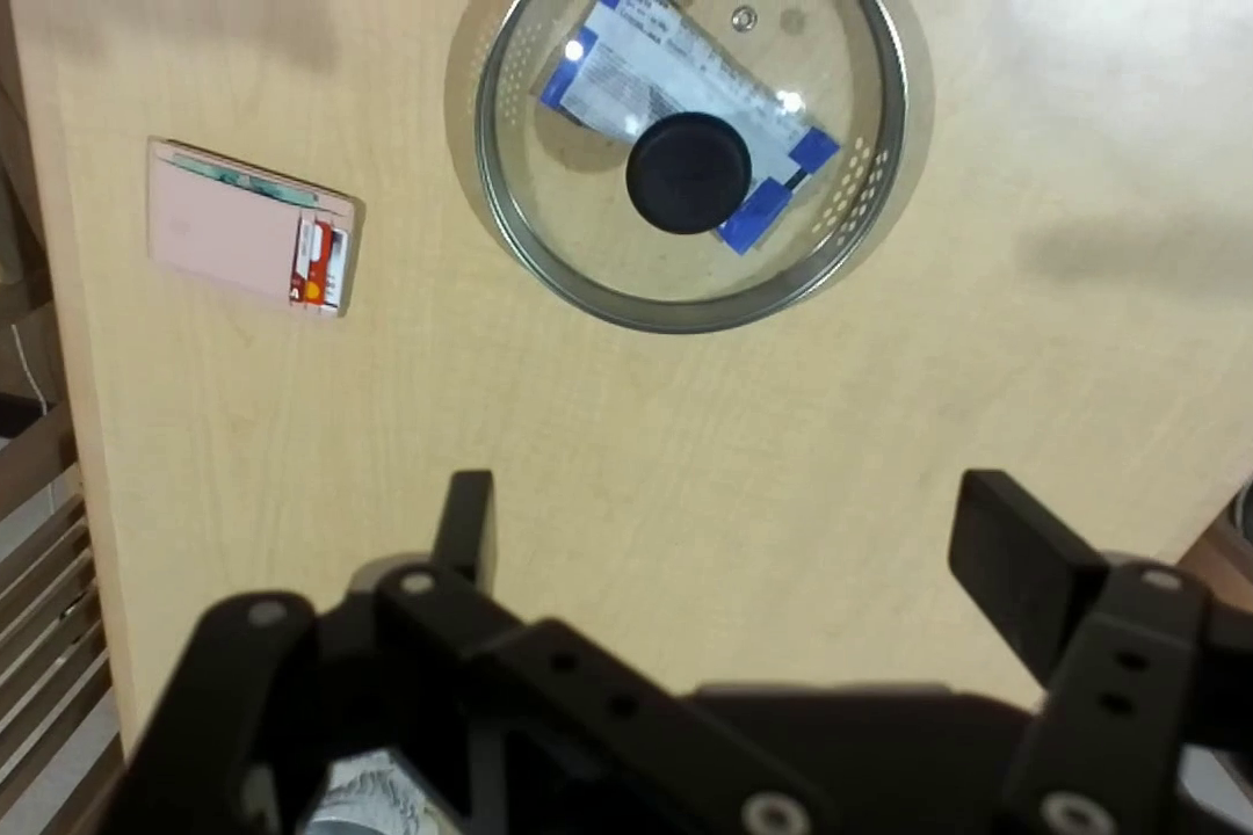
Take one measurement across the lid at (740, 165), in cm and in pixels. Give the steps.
Actual span ≈ 21.0 cm
Endpoints: (479, 165), (896, 165)
Span in pixels = 896 - 479 = 417 px
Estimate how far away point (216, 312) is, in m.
0.520
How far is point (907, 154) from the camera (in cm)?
43.4
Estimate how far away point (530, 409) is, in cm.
53.9
